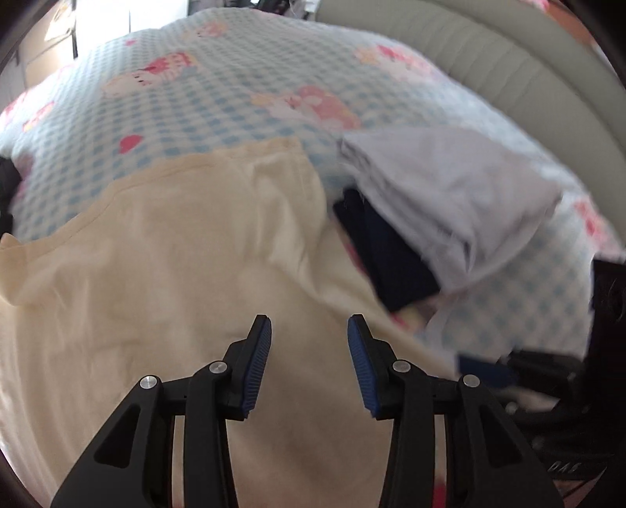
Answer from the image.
[request] Not the pixel distance, the real one: how far is the point at column 423, row 102 from the point at column 295, row 360? Answer in inches.
[reply] around 15.6in
[request] Which object lies further away from the lens, the point at column 234, row 80 or the point at column 186, row 366?
[reply] the point at column 234, row 80
[request] Can you tell how far the point at column 295, row 360 is from the camera? Answer in inches.
[reply] around 4.8in
[request] Camera distance of the point at column 146, row 210? Answer in inches.
[reply] around 6.0in
[request] What's nearer the camera in this picture, the point at column 346, row 385 or the point at column 423, row 102?
[reply] the point at column 346, row 385
[request] Depth of the point at column 452, row 193 from the viewer? Answer in inches.
[reply] around 5.0in
